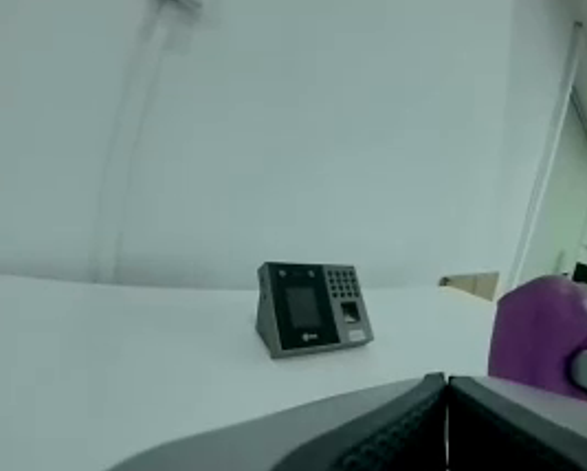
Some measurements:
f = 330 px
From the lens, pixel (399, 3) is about 28.4 in away.
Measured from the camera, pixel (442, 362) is 18.6 in away.
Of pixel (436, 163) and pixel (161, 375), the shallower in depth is pixel (161, 375).
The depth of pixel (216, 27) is 22.4 in.
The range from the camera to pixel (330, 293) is 19.9 in.
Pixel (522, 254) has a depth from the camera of 65.3 in.
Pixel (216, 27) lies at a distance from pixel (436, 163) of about 29.5 in.
